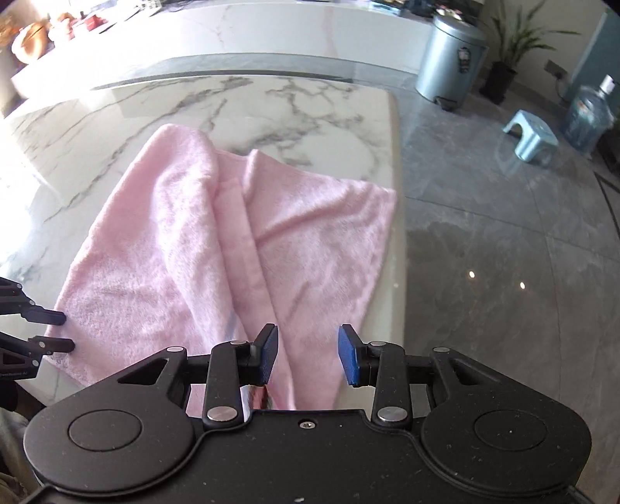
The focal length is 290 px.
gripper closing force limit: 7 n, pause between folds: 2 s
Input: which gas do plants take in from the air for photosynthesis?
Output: carbon dioxide
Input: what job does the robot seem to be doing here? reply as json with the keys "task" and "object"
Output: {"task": "folding or spreading out", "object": "pink towel"}
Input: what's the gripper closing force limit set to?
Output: 7 n
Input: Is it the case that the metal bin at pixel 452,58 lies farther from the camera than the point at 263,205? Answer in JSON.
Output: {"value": true}
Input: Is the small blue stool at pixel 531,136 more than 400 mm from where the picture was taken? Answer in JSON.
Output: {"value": true}
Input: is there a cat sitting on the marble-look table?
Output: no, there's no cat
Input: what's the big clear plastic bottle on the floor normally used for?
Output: it's normally used for holding drinking water.
